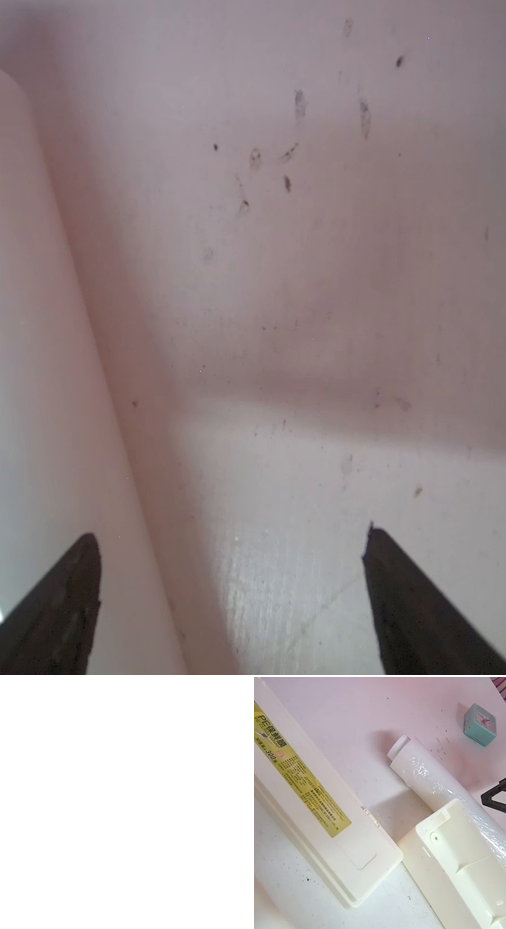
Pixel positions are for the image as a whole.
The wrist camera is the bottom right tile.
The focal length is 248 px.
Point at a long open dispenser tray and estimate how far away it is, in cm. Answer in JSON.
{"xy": [480, 885], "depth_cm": 35.5}
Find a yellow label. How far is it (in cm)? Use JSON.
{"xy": [285, 771], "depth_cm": 28.4}
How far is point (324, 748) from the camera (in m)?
0.34
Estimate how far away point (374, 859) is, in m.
0.30
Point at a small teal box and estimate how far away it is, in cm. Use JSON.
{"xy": [480, 724], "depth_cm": 47.9}
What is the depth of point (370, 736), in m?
0.38
